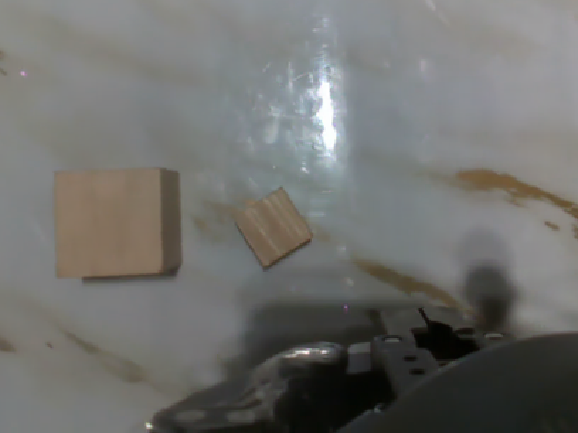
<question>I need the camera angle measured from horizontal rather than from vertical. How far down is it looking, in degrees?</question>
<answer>around 89 deg</answer>
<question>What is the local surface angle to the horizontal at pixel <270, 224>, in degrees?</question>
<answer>around 5 deg</answer>
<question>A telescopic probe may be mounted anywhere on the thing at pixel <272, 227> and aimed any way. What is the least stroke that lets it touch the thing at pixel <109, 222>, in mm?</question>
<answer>around 28 mm</answer>
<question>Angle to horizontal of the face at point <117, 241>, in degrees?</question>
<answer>around 1 deg</answer>
